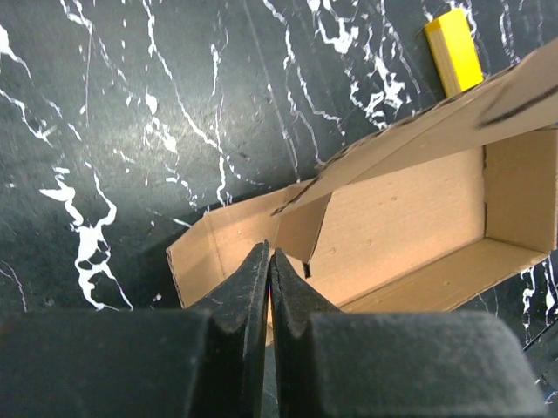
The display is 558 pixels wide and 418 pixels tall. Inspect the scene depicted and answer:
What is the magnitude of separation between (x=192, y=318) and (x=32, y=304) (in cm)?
16.3

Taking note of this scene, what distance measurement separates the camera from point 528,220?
9.86 inches

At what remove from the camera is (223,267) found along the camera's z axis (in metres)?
0.19

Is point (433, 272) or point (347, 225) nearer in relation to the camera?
point (347, 225)

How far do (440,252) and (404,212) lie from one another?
5.3 cm

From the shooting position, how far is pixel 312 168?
0.22 metres

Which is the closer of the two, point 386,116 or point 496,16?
point 386,116

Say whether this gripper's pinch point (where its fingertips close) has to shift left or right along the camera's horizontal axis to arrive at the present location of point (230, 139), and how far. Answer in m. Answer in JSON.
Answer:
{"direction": "left", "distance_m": 0.022}

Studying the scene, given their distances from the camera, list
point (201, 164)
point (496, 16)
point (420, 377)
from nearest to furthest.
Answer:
point (420, 377) → point (201, 164) → point (496, 16)

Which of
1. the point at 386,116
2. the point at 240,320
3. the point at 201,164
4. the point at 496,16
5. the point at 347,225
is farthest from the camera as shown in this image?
the point at 496,16

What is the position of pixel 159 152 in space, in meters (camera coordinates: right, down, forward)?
(-0.059, -0.031, 0.179)

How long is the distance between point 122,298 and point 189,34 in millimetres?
144

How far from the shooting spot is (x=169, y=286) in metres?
0.18

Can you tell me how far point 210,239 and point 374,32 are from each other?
18.3 cm

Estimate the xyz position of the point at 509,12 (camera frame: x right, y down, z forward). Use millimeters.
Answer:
(214, -180, 306)

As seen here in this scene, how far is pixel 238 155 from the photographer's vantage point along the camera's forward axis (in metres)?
0.20

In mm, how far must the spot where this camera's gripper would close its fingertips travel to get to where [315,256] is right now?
74

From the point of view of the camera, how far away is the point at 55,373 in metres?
0.03

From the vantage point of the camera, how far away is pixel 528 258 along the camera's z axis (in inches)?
9.61

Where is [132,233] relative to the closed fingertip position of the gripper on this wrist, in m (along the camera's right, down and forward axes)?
(-0.070, -0.007, 0.025)

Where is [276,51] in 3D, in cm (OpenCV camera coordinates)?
(0.2, -9.6, 20.6)

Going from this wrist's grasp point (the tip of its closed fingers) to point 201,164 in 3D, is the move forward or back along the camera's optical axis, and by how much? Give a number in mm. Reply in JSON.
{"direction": "forward", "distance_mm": 39}

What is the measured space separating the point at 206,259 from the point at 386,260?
13.0cm

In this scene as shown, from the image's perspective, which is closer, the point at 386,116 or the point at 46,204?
the point at 46,204

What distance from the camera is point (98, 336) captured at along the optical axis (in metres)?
0.03

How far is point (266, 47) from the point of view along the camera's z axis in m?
0.20

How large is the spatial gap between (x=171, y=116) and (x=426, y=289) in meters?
0.20
